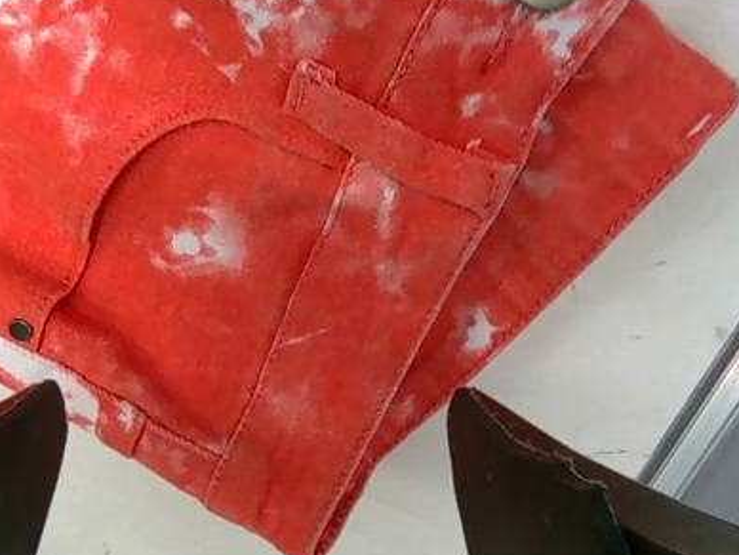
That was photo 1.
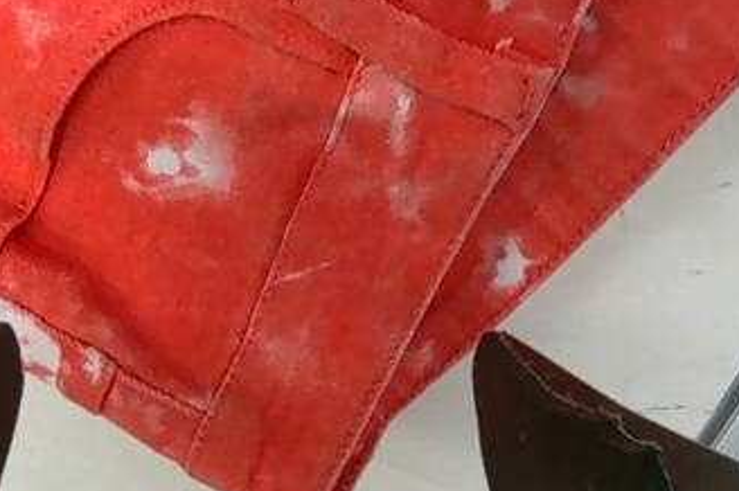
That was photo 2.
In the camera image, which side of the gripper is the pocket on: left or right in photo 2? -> left
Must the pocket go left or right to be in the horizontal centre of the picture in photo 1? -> right
